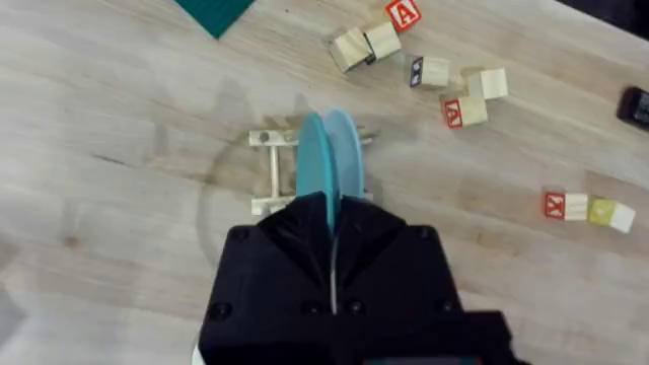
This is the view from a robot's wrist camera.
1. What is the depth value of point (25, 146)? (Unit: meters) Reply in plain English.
Point (25, 146) sits 0.340 meters from the camera.
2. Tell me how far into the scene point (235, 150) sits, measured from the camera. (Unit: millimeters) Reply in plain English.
The z-distance from the camera to point (235, 150) is 377 millimeters.
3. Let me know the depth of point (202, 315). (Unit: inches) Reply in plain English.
Seen from the camera, point (202, 315) lies at a depth of 14.8 inches.
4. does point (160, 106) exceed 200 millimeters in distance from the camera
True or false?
True.
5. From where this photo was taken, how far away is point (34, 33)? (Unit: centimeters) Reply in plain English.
Along the camera's viewing axis, point (34, 33) is 33.9 centimeters out.
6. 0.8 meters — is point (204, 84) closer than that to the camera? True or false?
True.
